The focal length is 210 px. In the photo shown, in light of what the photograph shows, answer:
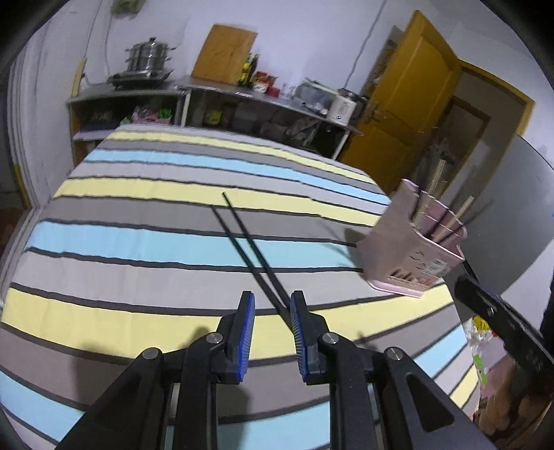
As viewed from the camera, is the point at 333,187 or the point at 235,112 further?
the point at 235,112

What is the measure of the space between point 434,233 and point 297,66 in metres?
1.55

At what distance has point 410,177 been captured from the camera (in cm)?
294.4

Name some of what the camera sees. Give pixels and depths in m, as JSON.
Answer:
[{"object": "striped tablecloth", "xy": [139, 239], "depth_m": 0.210}]

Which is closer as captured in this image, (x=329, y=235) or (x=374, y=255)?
(x=374, y=255)

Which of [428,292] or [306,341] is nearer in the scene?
[306,341]

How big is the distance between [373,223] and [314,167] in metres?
0.21

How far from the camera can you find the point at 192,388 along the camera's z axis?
5.0cm

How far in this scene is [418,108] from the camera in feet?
3.87

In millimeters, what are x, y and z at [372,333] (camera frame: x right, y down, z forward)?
(123, 115, 229)

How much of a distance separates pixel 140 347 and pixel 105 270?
9.1cm

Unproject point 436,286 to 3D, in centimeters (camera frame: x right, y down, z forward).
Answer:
(34.5, 9.5, 34.8)

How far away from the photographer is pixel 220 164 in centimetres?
36.9

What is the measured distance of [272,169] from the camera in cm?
41.7

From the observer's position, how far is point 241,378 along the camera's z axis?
0.07m

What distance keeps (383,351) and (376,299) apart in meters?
0.08

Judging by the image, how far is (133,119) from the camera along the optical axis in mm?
823

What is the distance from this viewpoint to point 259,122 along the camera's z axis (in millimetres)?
1352
